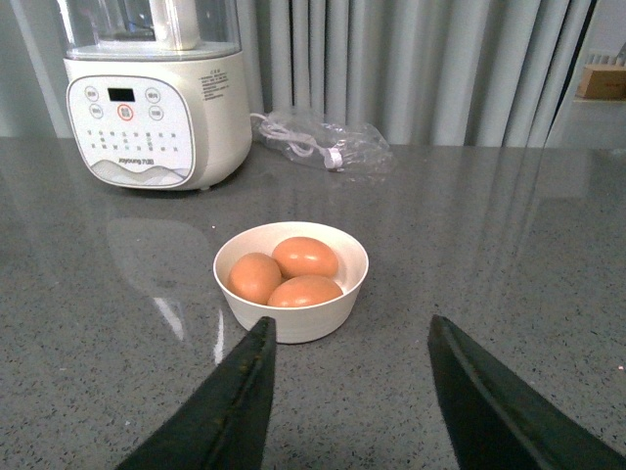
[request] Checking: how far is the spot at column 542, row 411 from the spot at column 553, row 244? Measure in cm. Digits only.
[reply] 41.1
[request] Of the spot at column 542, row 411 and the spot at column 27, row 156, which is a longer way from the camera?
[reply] spot at column 27, row 156
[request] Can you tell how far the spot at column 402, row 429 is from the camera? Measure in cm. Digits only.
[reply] 23.2
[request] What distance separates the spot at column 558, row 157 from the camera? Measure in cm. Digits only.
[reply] 65.8
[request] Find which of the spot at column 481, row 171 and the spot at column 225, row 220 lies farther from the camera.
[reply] spot at column 481, row 171
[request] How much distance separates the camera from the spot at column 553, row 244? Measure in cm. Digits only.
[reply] 41.4
